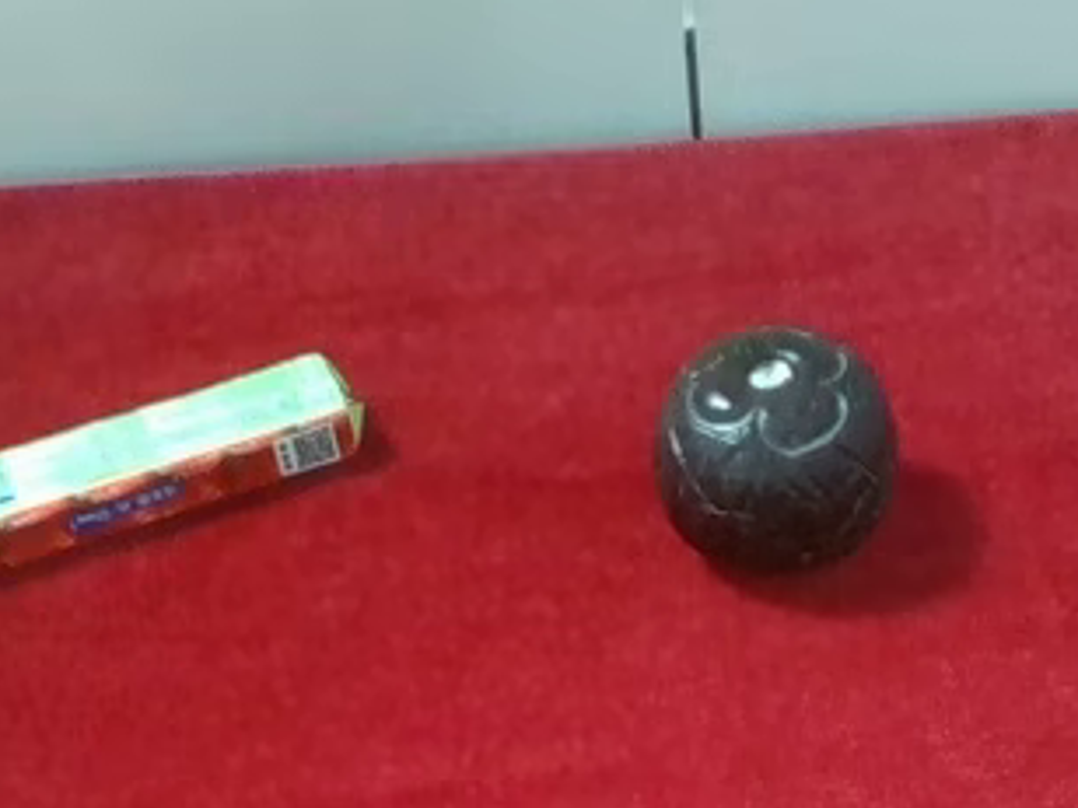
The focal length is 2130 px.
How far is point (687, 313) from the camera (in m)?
0.604
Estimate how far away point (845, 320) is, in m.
0.596
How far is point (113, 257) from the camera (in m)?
0.640
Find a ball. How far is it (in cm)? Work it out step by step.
Pixel: (782, 445)
Opposite edges: (777, 327), (777, 571)
Apparent span = 571 - 327 = 244 px
True span ≈ 5.9 cm
Distance from the camera = focal length × true span / apparent span = 2130 × 5.9 / 244 = 51.5 cm
